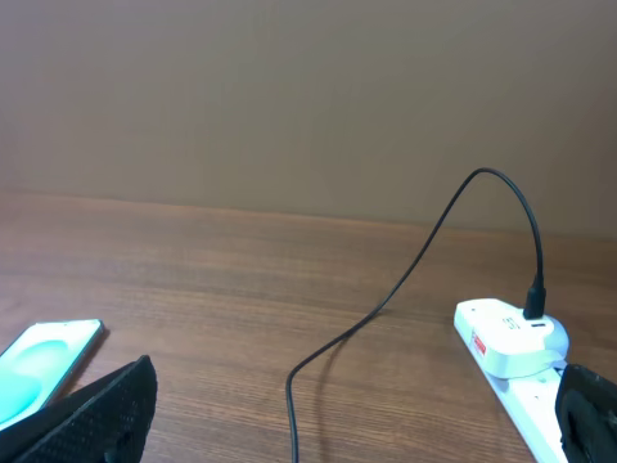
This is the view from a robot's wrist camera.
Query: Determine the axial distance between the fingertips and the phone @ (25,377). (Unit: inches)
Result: The remaining forward travel before the fingers are even with the phone @ (25,377) is 7in.
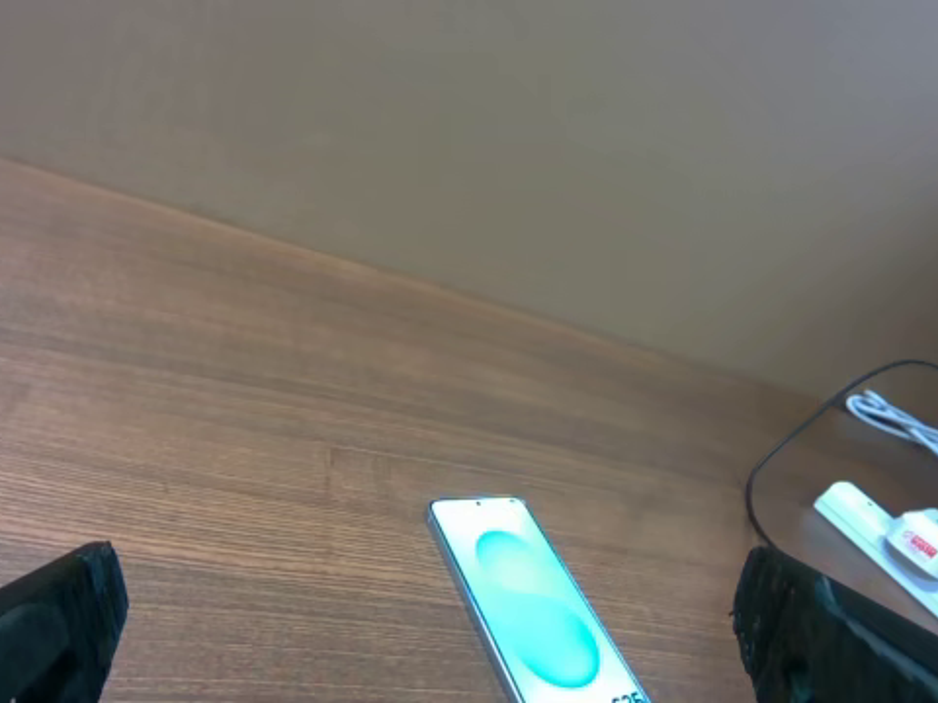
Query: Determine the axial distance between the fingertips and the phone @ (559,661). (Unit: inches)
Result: The remaining forward travel before the fingers are even with the phone @ (559,661) is 5in.
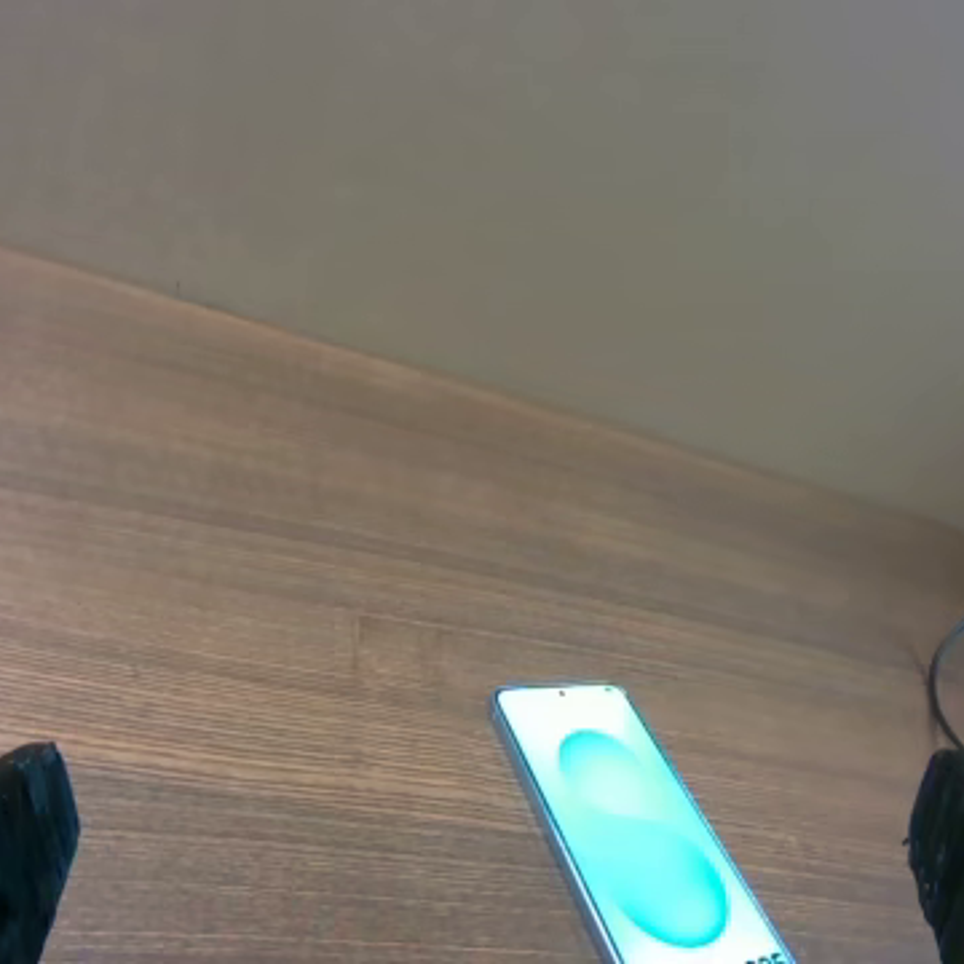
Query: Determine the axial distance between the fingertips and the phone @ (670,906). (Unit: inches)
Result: The remaining forward travel before the fingers are even with the phone @ (670,906) is 5in.
